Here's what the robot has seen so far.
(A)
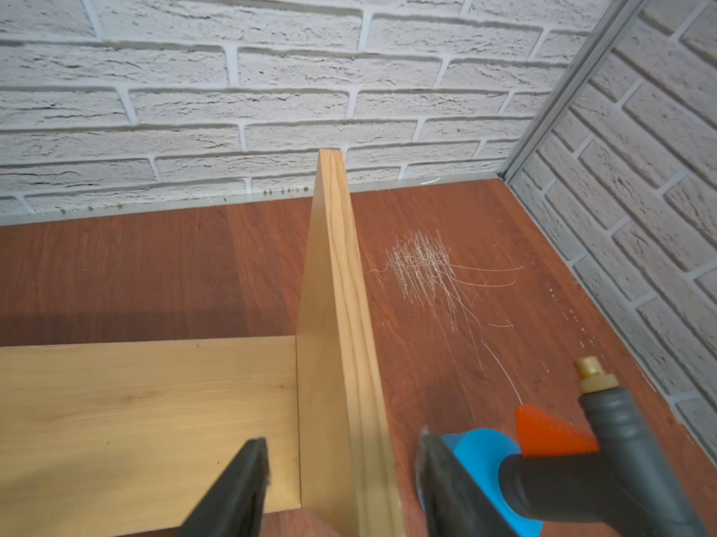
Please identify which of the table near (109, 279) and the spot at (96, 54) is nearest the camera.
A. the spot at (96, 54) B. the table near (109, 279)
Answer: A. the spot at (96, 54)
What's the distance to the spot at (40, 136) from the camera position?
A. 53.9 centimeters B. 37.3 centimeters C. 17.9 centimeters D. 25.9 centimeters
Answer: B. 37.3 centimeters
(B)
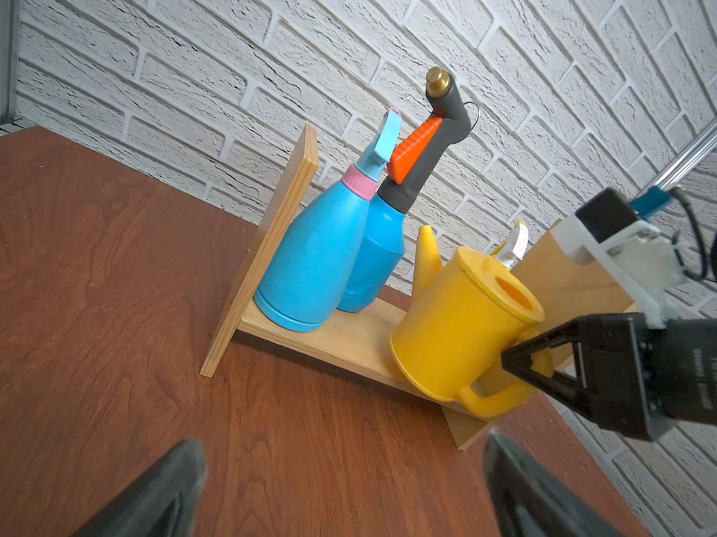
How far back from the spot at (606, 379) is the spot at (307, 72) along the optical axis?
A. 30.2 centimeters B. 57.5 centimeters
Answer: A. 30.2 centimeters
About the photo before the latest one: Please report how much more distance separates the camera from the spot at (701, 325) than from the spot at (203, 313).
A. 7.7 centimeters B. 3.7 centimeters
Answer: A. 7.7 centimeters
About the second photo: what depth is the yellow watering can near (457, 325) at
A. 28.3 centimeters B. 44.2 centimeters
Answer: A. 28.3 centimeters
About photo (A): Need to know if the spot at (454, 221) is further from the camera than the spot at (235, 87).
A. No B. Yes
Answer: B. Yes
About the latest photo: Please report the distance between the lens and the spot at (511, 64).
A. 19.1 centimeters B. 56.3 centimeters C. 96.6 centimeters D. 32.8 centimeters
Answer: B. 56.3 centimeters
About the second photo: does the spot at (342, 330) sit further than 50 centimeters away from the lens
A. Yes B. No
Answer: B. No
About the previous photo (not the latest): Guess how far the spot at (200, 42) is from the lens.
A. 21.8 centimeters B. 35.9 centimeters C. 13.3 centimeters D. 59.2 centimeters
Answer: B. 35.9 centimeters
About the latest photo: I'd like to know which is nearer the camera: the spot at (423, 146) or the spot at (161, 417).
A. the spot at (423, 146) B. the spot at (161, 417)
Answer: B. the spot at (161, 417)
